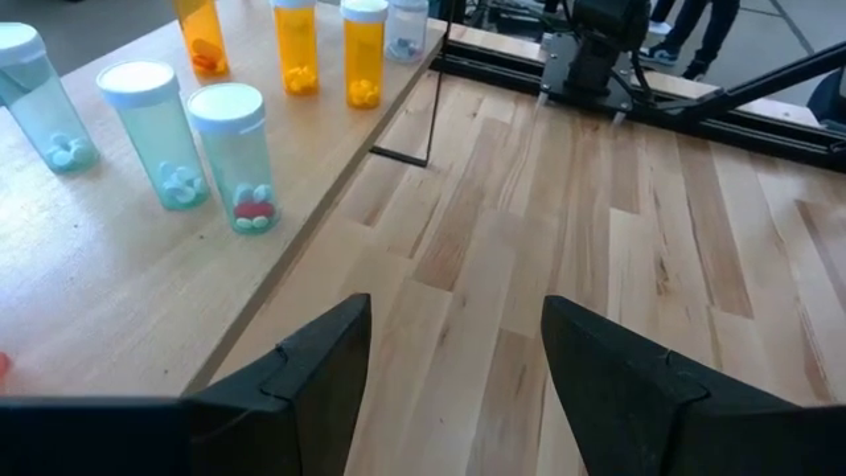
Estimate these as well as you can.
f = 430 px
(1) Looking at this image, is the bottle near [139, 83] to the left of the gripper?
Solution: Yes
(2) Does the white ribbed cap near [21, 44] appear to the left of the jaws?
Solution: Yes
